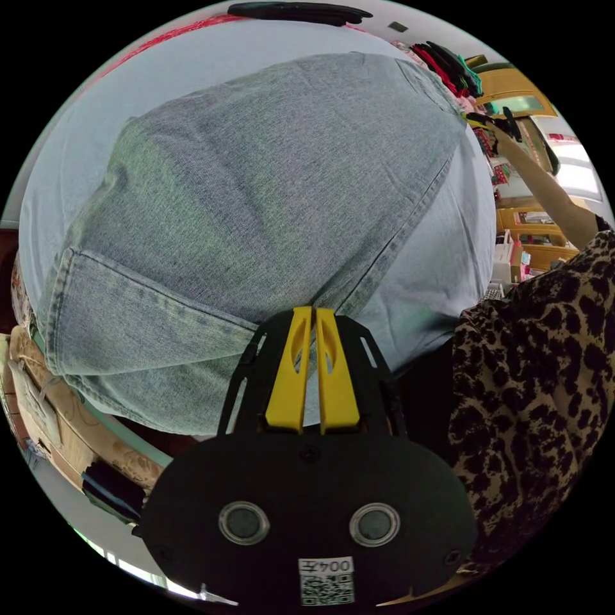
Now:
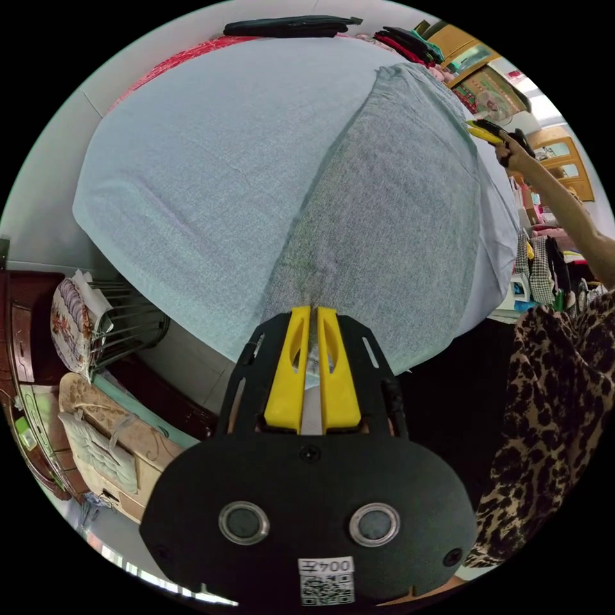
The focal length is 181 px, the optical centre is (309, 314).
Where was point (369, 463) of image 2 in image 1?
on the gripper
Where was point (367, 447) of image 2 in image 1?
on the gripper
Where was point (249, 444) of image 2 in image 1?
on the gripper
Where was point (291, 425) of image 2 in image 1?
on the gripper
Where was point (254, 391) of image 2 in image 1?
on the gripper
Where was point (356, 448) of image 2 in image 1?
on the gripper
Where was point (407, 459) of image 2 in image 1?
on the gripper
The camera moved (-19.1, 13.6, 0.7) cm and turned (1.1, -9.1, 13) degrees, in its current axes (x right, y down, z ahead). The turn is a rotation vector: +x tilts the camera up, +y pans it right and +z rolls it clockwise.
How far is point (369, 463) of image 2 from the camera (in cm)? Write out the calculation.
In image 1: it moves with the camera, so can't triangulate
Depth ≈ 4.2 cm
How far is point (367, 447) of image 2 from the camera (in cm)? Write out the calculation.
In image 1: it moves with the camera, so can't triangulate
Depth ≈ 4.7 cm
